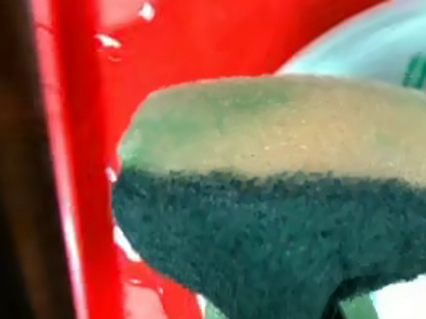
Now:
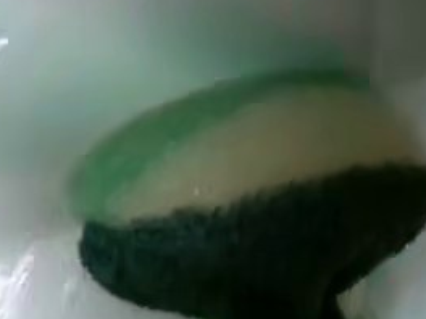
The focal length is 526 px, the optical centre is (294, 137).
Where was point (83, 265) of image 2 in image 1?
[398, 245]
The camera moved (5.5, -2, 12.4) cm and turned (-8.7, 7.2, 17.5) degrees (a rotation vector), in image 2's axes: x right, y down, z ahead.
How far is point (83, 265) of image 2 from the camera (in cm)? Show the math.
In image 1: (398, 245)
Lens distortion: small
With the camera's turn undone = (398, 245) rotated by (8.7, -7.2, -17.5) degrees = (345, 139)
Disparity in x = 345 - 83 = 262 px
Pixels from centre = 345 - 294 = 51 px
Depth = (focal length × move right - pixels from centre × move ahead) / disparity = (526 × 5.5 - 51 × 12.4) / 262 = (2893 - 632.4) / 262 = 2260.6 / 262 = 8.6 cm
